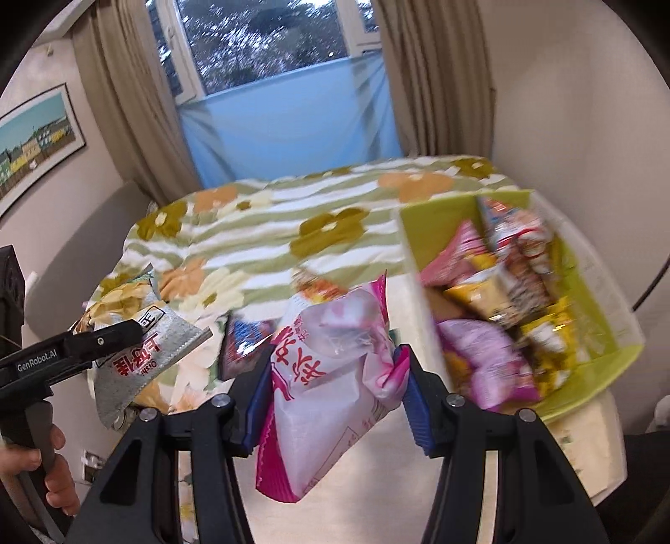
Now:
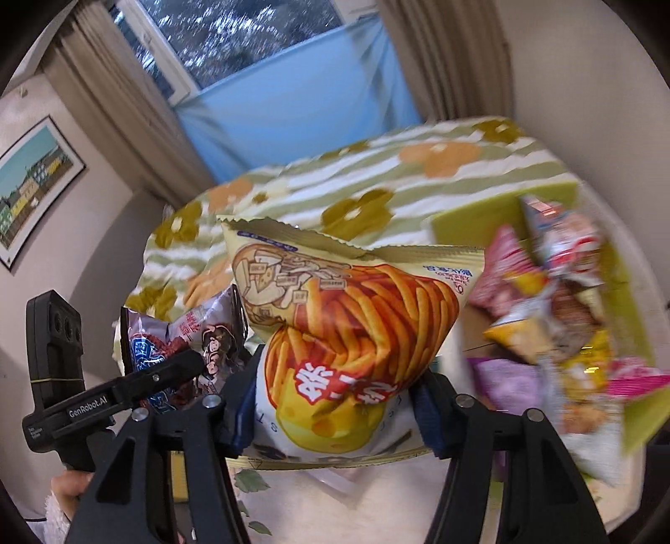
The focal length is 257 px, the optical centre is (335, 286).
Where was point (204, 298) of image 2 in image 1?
[177, 290]
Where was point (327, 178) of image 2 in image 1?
[309, 195]
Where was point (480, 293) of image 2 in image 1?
[442, 273]
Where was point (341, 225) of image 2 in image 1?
[317, 235]
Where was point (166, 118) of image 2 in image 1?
[169, 114]
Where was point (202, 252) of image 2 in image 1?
[180, 250]
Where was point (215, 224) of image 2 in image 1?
[197, 224]
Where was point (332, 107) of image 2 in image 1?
[323, 132]
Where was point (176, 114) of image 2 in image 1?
[179, 113]
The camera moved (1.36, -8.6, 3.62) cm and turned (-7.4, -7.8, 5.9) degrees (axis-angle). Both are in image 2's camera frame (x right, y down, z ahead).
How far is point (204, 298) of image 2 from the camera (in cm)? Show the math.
In image 1: (177, 290)
Lens distortion: too large to triangulate
Estimated depth ≈ 89.0 cm
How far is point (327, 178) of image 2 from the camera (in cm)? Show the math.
In image 1: (309, 195)
Lens distortion: too large to triangulate
Estimated depth ≈ 95.1 cm
